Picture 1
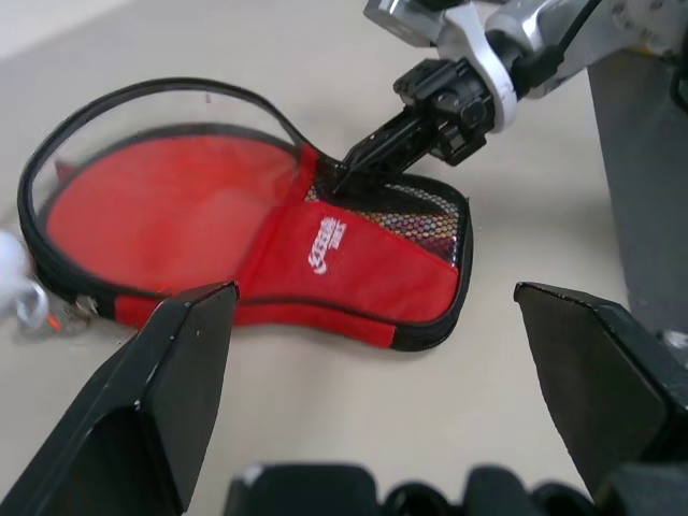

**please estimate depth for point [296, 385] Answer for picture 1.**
21.6 cm

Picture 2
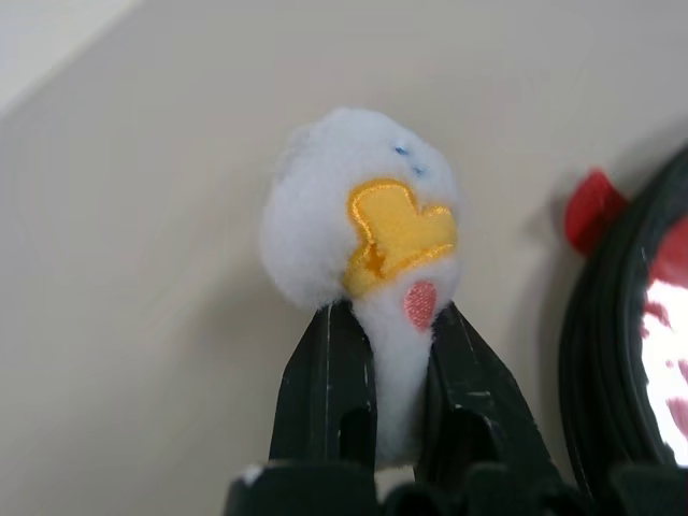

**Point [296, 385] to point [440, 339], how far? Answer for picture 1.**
8.1 cm

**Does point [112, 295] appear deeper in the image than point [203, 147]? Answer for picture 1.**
No

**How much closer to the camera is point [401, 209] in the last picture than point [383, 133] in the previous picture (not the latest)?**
19.7 cm

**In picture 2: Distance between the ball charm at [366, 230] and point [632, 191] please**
13.6 cm

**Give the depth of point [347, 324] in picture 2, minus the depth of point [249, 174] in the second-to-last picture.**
-22.5 cm

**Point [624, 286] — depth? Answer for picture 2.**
12.9 cm

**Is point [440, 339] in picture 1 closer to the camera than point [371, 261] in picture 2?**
No

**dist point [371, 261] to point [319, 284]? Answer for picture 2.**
1.2 cm

